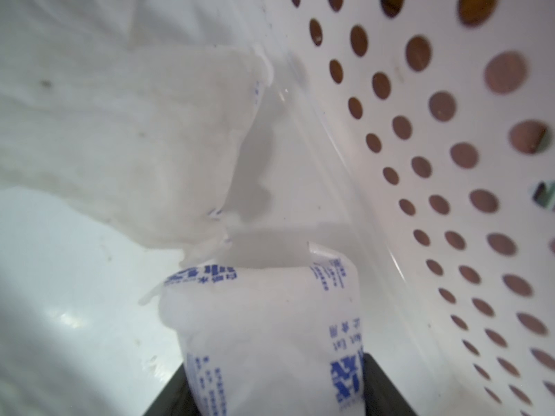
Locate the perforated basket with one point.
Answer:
(454,216)

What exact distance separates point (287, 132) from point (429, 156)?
2.22 inches

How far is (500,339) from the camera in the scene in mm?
88

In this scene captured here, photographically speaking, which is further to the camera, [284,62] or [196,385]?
[284,62]

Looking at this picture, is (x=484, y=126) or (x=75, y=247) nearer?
(x=484, y=126)

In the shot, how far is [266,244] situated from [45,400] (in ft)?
0.354

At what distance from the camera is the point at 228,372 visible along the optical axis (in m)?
0.059

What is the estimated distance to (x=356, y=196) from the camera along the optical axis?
0.115 meters

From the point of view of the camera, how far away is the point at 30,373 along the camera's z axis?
91 millimetres

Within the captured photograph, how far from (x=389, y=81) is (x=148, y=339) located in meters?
0.129

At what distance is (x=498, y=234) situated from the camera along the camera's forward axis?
70 mm

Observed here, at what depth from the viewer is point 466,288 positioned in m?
0.090

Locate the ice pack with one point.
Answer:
(259, 323)

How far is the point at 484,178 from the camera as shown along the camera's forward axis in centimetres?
6.6

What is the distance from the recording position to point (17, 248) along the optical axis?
9.0 centimetres

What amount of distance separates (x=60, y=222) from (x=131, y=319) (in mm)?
45

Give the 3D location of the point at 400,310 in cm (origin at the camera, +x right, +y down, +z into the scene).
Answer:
(6.6, 5.1, 11.9)

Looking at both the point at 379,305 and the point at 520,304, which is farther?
the point at 379,305

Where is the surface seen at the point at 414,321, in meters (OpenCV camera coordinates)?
(0.075, 0.058, 0.122)
